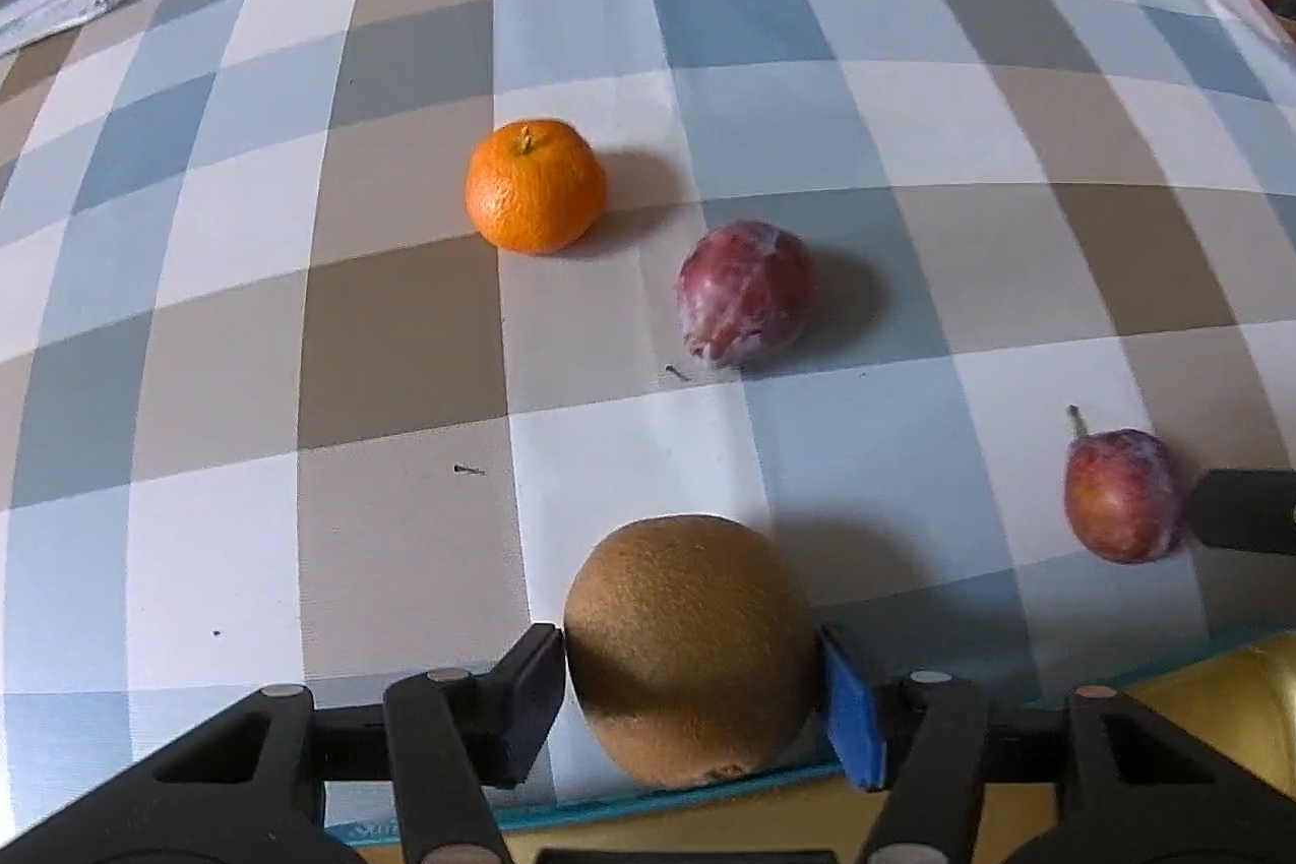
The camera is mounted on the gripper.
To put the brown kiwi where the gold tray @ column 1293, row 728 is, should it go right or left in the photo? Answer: Right
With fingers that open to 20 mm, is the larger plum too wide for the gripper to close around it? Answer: Yes
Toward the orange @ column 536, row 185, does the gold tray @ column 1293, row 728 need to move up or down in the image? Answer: Up
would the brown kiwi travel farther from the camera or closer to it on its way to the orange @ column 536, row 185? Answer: Farther
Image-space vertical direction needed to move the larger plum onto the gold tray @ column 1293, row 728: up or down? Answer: Down
